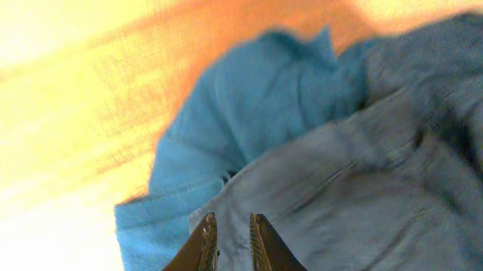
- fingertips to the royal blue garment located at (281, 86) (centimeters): 15.8
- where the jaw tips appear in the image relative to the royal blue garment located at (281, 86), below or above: below
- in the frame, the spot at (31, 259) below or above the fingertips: below
